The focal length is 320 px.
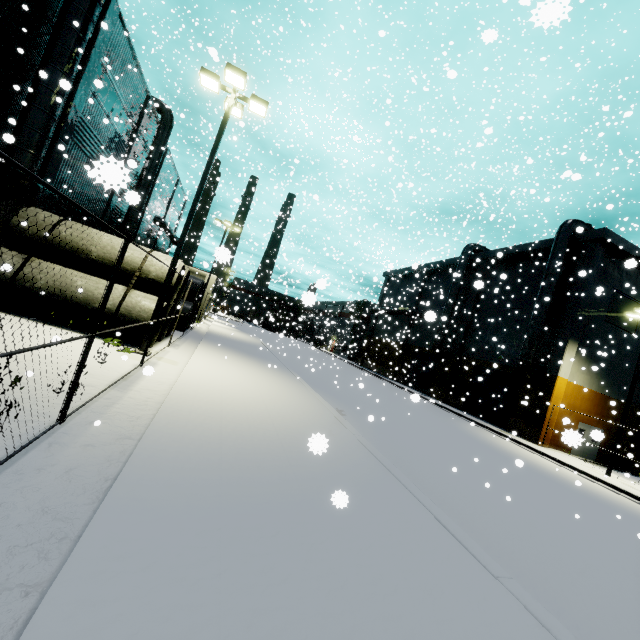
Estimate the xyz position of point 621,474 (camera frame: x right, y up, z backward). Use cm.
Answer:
(2129, -1091, -2259)

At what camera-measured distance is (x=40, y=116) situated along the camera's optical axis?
1197cm

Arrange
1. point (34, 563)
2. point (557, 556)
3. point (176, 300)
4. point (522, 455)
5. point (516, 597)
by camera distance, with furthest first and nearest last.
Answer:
point (522, 455) > point (176, 300) > point (557, 556) > point (516, 597) > point (34, 563)

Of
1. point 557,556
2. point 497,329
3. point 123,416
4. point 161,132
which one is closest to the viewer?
point 123,416

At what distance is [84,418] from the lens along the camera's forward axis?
5.28 metres

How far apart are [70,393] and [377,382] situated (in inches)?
1186

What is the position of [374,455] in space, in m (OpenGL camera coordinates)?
(1.34, -3.33, -7.86)

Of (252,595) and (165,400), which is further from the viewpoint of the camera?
(165,400)

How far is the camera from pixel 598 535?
27.5 ft

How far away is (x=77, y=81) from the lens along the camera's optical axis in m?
15.2

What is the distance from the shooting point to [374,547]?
411 centimetres

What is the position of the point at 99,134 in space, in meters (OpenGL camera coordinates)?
(-12.94, 10.89, -18.78)

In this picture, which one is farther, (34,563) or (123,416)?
(123,416)

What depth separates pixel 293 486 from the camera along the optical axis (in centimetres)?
502

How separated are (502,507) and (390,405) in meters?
11.4

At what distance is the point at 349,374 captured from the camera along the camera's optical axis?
103ft

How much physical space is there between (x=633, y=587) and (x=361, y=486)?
5.58 metres

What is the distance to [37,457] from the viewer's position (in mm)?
3936

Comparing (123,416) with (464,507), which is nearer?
(123,416)

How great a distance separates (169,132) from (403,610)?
103 feet

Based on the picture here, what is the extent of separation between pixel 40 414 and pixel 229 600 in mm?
4319

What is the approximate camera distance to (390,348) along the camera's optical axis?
1754 inches

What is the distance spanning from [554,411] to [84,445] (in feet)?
87.6
